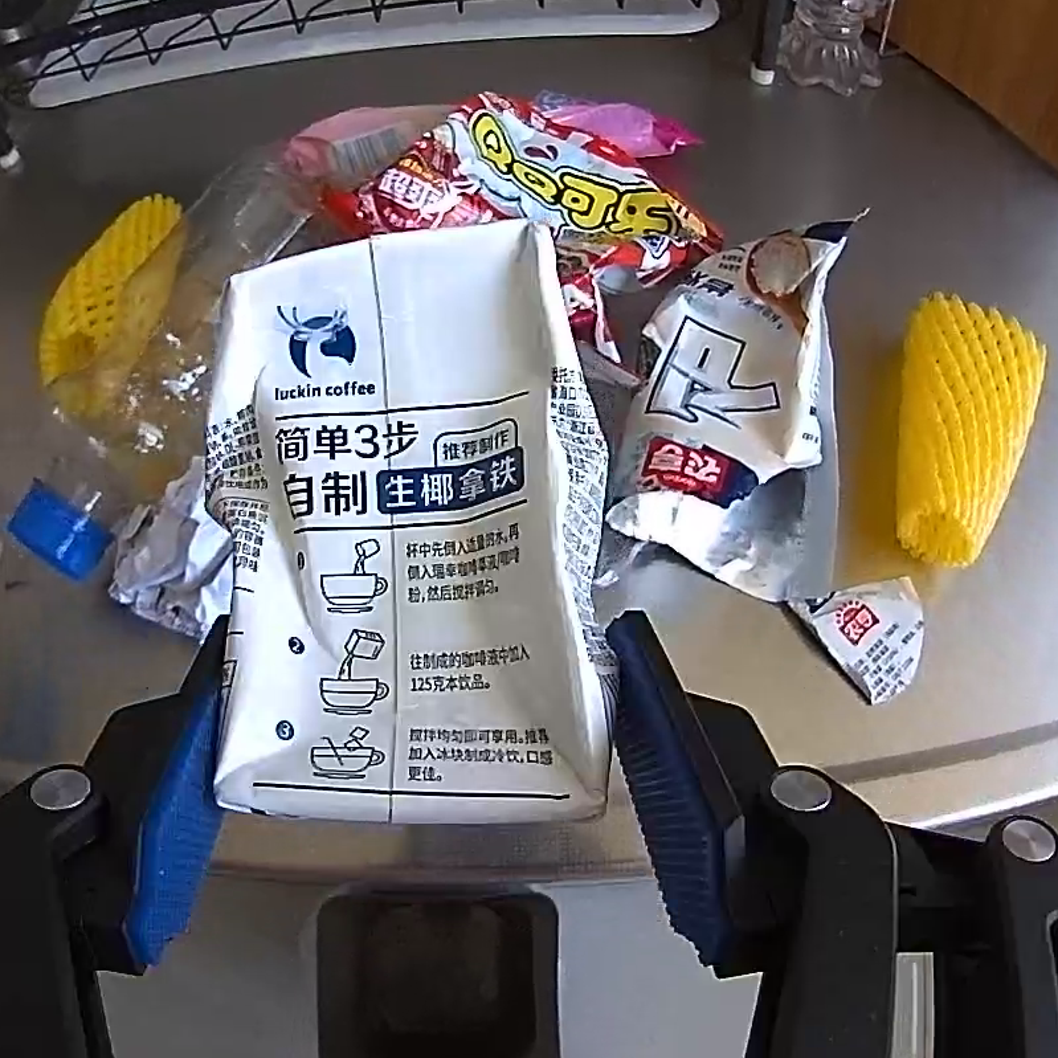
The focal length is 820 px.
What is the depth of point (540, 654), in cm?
9.7
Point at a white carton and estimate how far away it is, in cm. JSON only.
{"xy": [412, 519], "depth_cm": 10.5}
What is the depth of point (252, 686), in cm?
9.8
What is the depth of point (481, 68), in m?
0.38
